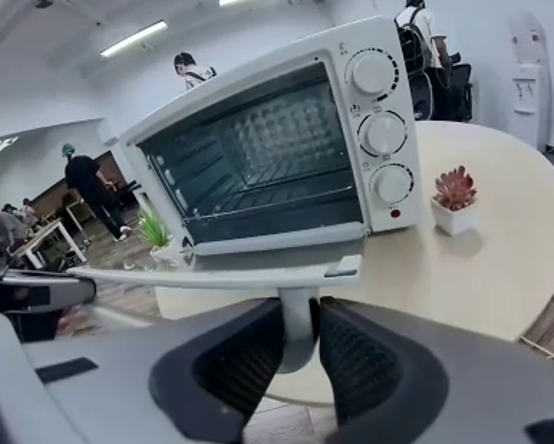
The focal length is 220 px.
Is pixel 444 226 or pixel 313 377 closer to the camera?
pixel 313 377

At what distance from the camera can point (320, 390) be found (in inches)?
6.77

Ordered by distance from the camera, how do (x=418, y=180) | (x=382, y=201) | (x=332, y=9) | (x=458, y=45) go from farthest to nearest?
(x=332, y=9) → (x=458, y=45) → (x=382, y=201) → (x=418, y=180)

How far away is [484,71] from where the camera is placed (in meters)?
1.347

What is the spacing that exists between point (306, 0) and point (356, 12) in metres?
1.281

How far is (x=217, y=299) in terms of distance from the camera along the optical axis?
32.0cm

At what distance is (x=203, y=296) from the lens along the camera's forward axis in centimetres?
33.9

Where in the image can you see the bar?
(254,278)

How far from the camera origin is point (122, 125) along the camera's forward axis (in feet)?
12.933

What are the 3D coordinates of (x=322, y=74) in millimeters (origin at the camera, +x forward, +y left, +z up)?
(199, -47, 160)

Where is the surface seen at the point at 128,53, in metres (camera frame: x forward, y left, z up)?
(3.263, 3.174, 3.290)

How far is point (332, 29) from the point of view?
0.156 metres

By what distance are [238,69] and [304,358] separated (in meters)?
0.264

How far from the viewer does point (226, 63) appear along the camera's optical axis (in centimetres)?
370.3

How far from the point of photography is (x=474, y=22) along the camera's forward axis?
1.121 metres

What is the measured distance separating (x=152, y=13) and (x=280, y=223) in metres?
4.892

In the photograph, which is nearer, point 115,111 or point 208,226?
point 208,226

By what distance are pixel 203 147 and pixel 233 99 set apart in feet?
0.776
